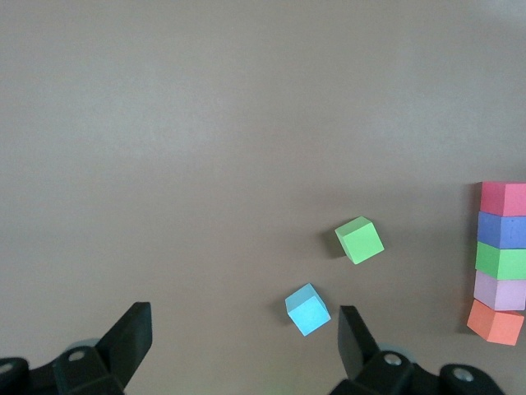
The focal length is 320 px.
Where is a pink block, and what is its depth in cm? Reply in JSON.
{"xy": [503, 199], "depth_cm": 57.3}
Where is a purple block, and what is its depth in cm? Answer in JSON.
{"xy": [505, 295], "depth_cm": 59.8}
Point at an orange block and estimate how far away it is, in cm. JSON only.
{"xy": [497, 327], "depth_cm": 60.7}
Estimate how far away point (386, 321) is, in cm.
66.8
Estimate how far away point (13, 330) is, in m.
0.644
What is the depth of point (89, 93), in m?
0.576
